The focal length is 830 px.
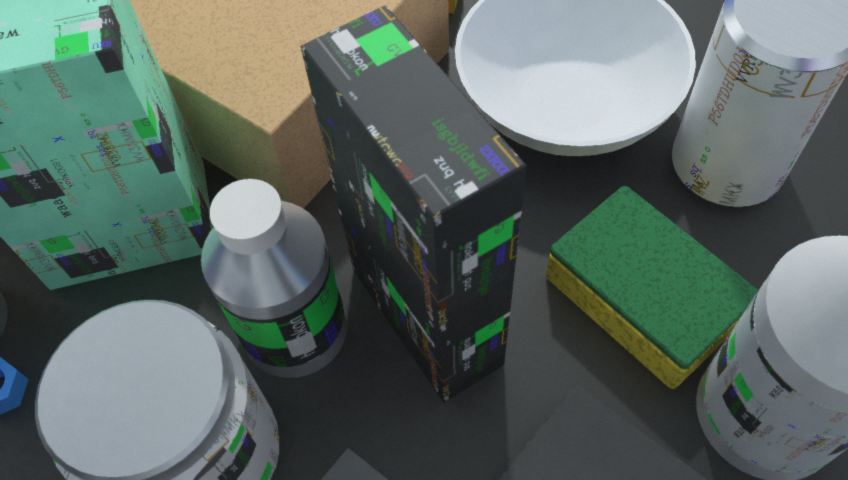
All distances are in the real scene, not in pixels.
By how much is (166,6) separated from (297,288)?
0.207 metres

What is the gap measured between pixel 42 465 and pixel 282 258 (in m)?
0.179

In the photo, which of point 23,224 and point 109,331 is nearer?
point 109,331

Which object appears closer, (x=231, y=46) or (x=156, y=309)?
(x=156, y=309)

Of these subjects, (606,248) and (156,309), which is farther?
(606,248)

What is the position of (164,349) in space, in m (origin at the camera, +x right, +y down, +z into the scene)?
(-0.107, 0.045, 0.343)

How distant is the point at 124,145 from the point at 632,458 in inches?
10.94

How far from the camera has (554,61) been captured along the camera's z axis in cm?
53.9

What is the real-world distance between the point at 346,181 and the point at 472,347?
9.8 cm

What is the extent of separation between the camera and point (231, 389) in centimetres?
34.1

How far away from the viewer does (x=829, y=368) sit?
12.03 inches

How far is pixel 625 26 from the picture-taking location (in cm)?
52.8

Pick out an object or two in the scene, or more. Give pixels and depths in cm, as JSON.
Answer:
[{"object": "bowl", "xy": [575, 70], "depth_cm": 53.5}, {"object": "jar", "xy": [153, 400], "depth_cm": 33.2}]

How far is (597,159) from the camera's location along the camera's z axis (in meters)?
0.503

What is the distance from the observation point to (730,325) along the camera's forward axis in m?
0.410

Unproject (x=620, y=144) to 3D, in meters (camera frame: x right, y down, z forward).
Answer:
(0.108, -0.053, 0.460)

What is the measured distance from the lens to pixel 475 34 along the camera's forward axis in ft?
1.690

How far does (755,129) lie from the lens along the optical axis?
419 millimetres
